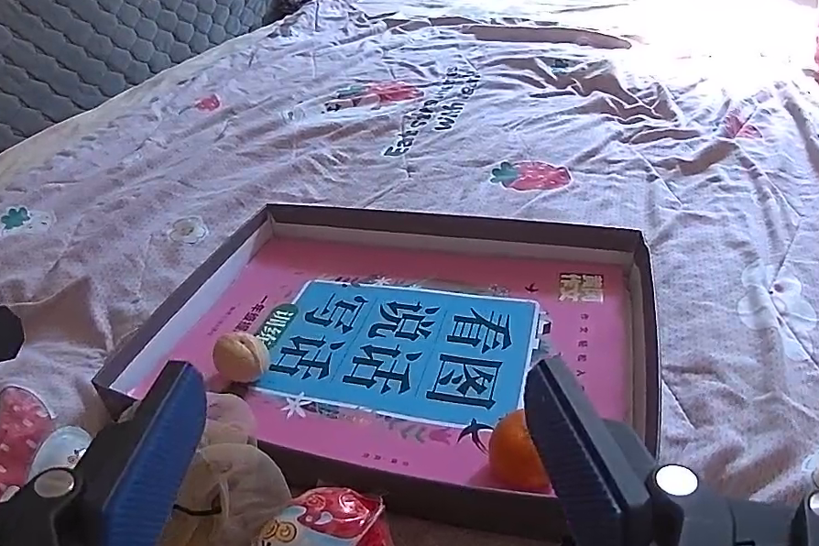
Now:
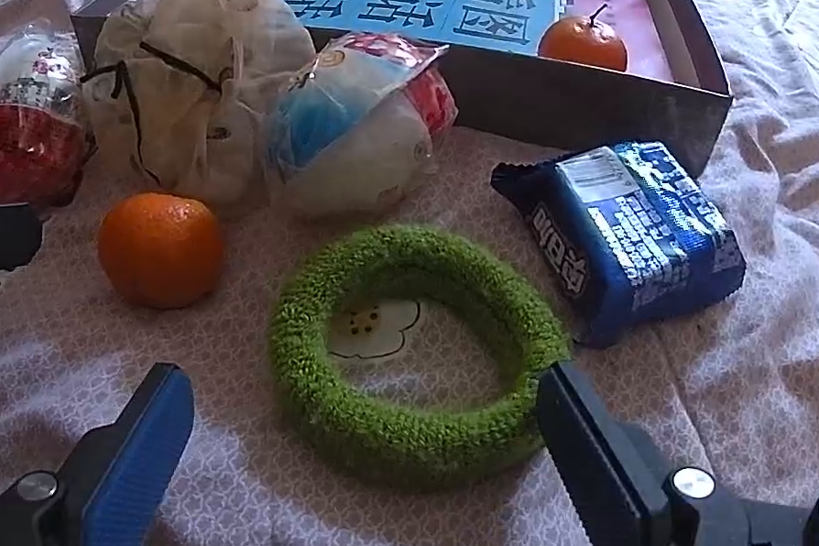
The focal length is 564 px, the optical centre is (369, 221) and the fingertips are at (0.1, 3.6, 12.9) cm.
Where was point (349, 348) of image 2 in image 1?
out of view
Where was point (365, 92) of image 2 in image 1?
out of view
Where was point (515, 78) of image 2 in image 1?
[457, 496]
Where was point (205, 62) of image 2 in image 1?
[199, 501]
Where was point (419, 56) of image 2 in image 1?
[364, 513]
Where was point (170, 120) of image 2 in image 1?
out of view
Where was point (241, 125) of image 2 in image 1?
out of view
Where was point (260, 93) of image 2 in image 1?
[243, 531]
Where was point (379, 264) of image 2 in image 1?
out of view
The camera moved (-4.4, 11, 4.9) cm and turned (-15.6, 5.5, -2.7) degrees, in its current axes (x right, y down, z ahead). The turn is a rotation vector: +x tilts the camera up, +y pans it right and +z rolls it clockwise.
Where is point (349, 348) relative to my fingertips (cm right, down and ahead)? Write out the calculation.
Match in image 1: out of view, so can't triangulate
Estimated depth ≈ 15.9 cm
Right of the camera = (x − centre x) × depth ÷ focal length = (349 − 369) × 15.9 ÷ 564 = -0.6 cm
Down from the camera = (y − centre y) × depth ÷ focal length = (348 − 221) × 15.9 ÷ 564 = 3.6 cm
Offset = (right, down, depth) − fingertips = (-0.6, 3.6, 15.9) − (0.1, 3.6, 12.9) = (-0.7, 0.0, 3.0) cm
Between the fingers? no
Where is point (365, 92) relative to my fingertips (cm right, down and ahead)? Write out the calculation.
Match in image 1: out of view, so can't triangulate
Estimated depth ≈ 15.3 cm
Right of the camera = (x − centre x) × depth ÷ focal length = (365 − 369) × 15.3 ÷ 564 = -0.1 cm
Down from the camera = (y − centre y) × depth ÷ focal length = (92 − 221) × 15.3 ÷ 564 = -3.5 cm
Offset = (right, down, depth) − fingertips = (-0.1, -3.5, 15.3) − (0.1, 3.6, 12.9) = (-0.2, -7.1, 2.4) cm
Between the fingers? no
